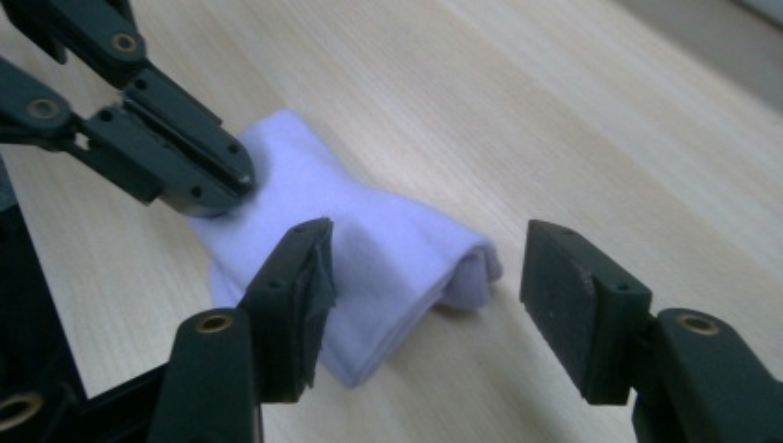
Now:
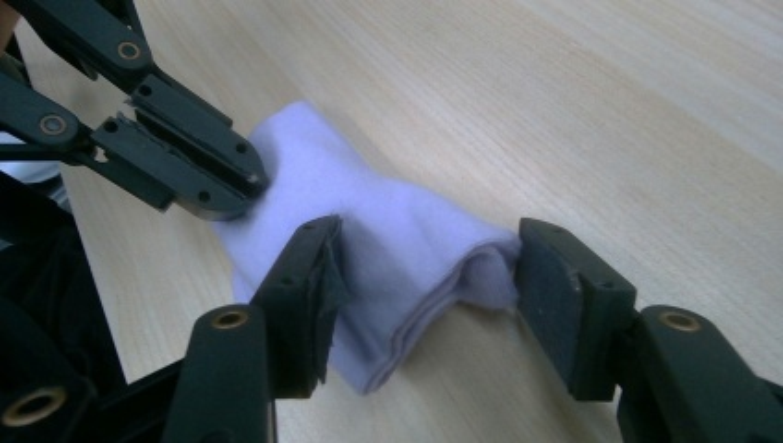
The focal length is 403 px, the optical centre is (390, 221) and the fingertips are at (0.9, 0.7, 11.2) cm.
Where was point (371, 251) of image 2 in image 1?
[359, 255]
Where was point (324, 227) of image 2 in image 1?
[313, 231]
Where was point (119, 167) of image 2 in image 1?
[106, 157]
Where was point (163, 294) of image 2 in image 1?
[127, 290]
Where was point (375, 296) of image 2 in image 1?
[363, 299]
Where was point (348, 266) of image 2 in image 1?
[335, 270]
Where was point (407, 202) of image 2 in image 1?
[397, 209]
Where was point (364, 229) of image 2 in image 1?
[354, 234]
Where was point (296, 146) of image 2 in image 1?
[287, 152]
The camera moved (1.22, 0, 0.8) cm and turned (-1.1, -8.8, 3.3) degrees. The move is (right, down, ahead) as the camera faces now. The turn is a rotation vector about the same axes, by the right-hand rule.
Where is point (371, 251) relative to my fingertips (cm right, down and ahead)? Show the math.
Same point in image 1: (359, 255)
Lens distortion: small
Without the rotation = (359, 255) rotated by (1.1, 8.8, -3.3) degrees = (423, 247)
Shift in x = 423 - 371 = 52 px
Pixels from centre = 423 - 390 = 33 px
Depth = (focal length · move right - pixels from centre · move ahead) / shift = (403 · 1.22 - 33 · 0.8) / 52 = (491.66 - 26.4) / 52 = 465.26 / 52 = 8.9 cm
Right of the camera = (x - centre x) · depth / focal length = (371 - 390) · 8.9 / 403 = -0.4 cm
Down from the camera = (y - centre y) · depth / focal length = (251 - 221) · 8.9 / 403 = 0.7 cm
From the fingertips = (right, down, depth) - fingertips = (-0.4, 0.7, 8.9) - (0.9, 0.7, 11.2) = (-1.3, 0.0, -2.3) cm
Between the fingers? yes
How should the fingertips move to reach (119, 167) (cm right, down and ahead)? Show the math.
Same point in image 1: (106, 157)
Lens distortion: small
Without the rotation = (106, 157) rotated by (1.1, 8.8, -3.3) degrees = (187, 168)
Shift in x = 187 - 119 = 68 px
Pixels from centre = 187 - 390 = -203 px
Depth = (focal length · move right - pixels from centre · move ahead) / shift = (403 · 1.22 - (-203) · 0.8) / 68 = (491.66 - (-162.4)) / 68 = 654.06 / 68 = 9.6 cm
Right of the camera = (x - centre x) · depth / focal length = (119 - 390) · 9.6 / 403 = -6.5 cm
Down from the camera = (y - centre y) · depth / focal length = (167 - 221) · 9.6 / 403 = -1.3 cm
From the fingertips = (right, down, depth) - fingertips = (-6.5, -1.3, 9.6) - (0.9, 0.7, 11.2) = (-7.4, -2.0, -1.6) cm
Between the fingers? no
